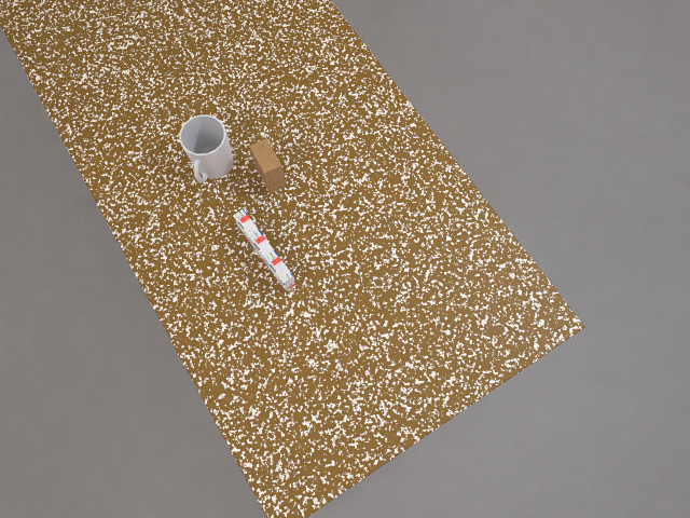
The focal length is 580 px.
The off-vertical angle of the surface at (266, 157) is 90 deg.
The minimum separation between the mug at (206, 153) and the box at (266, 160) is 4.5 cm.
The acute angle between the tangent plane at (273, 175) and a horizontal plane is 89 deg.
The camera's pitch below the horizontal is 71 deg.
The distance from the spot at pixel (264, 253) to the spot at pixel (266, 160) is 18.3 cm.
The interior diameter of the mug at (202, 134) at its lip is 8.4 cm.
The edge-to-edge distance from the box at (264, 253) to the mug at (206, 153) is 10.6 cm.
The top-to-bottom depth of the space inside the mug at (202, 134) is 10.5 cm.
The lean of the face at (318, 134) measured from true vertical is 90 deg.
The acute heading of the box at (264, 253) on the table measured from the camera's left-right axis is 53 deg.
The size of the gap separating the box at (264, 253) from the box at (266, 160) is 7.4 cm.
